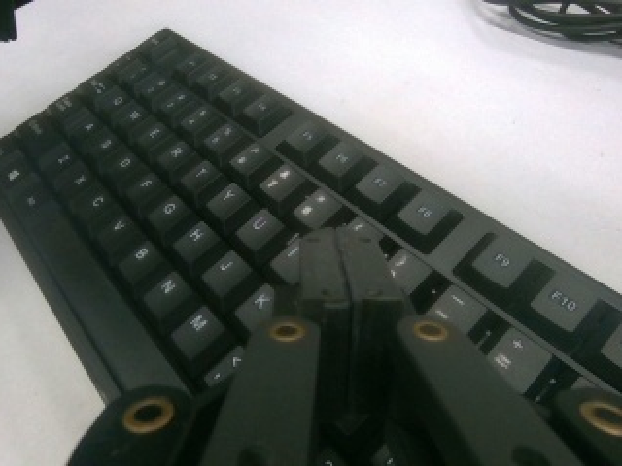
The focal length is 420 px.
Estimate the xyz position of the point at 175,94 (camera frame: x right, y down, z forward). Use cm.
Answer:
(-6.4, -6.6, 19.7)

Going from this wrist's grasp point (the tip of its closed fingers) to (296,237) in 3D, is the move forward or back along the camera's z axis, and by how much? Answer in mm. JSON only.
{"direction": "forward", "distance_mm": 32}

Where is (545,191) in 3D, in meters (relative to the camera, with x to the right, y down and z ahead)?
(0.090, -0.016, 0.165)

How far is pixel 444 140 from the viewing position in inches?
7.32

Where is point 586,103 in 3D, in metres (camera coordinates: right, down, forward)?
(0.119, -0.056, 0.186)

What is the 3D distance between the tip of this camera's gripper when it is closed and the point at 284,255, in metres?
0.029

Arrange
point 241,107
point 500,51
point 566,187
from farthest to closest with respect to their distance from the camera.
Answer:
point 500,51 > point 241,107 > point 566,187

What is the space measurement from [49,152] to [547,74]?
9.22 inches

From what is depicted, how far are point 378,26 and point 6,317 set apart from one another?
0.769ft

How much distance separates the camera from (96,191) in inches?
6.77

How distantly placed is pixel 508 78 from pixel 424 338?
17.7 centimetres

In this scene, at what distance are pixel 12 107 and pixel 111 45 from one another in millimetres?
73

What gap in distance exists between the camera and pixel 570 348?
114mm

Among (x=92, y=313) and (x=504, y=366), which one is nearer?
(x=504, y=366)

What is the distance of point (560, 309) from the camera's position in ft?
0.382

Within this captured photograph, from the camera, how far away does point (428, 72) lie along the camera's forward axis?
21.2cm

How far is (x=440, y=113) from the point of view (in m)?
0.195

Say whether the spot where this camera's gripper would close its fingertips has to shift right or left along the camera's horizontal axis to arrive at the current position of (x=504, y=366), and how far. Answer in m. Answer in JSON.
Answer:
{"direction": "right", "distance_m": 0.045}

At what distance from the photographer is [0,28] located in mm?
151

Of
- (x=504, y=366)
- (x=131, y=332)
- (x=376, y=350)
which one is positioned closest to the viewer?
(x=376, y=350)

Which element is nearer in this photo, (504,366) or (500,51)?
(504,366)

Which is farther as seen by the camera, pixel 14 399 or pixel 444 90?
pixel 444 90

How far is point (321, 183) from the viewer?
157 mm

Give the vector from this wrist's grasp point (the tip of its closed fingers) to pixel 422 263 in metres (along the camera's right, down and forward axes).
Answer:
(0.029, 0.001, 0.017)

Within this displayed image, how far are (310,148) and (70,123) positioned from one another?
12.4 centimetres

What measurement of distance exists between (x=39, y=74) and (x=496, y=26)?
0.275 metres

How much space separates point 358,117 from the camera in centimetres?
20.2
